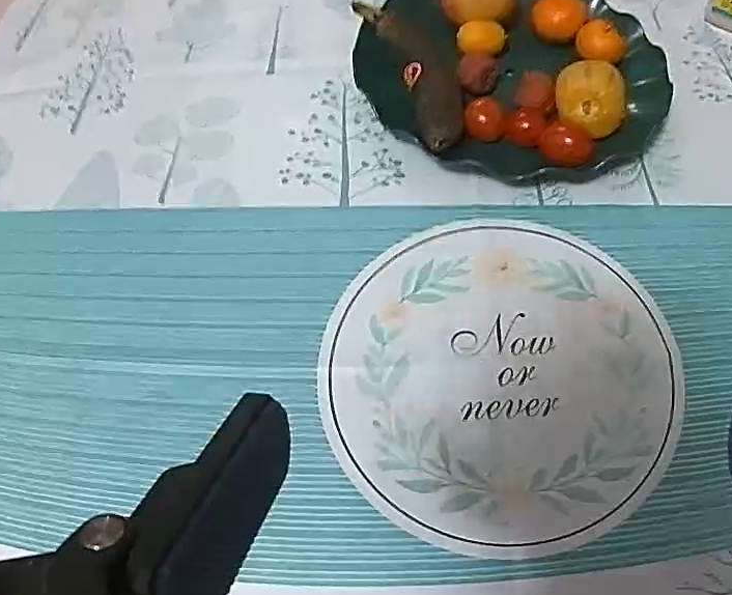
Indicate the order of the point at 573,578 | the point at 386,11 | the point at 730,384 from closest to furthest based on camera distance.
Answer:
the point at 573,578 → the point at 730,384 → the point at 386,11

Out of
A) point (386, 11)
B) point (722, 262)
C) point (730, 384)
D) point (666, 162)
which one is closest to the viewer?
point (730, 384)

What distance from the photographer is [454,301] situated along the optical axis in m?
0.37

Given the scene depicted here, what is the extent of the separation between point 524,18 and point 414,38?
12.0cm

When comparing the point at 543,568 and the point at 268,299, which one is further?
the point at 268,299

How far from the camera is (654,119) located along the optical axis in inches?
15.77

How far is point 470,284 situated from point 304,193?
12.6 centimetres

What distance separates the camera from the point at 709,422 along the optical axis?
12.48 inches

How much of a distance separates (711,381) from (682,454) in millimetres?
50

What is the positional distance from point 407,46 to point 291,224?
0.16 m

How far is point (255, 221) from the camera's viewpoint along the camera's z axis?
406 millimetres

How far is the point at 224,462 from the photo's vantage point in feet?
0.32

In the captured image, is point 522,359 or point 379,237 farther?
point 379,237

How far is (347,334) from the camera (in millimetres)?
362

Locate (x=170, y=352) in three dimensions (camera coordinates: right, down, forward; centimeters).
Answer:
(-11.5, 3.3, 36.3)

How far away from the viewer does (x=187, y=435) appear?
337 millimetres

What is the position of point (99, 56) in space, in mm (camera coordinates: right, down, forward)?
(-248, -203, 508)

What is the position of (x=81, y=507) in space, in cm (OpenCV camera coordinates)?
(-16.2, 11.7, 31.8)

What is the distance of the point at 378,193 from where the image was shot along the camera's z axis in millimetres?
412

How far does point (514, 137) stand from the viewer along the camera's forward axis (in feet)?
1.34

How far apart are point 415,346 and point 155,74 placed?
32.1 cm

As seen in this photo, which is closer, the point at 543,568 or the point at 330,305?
the point at 543,568
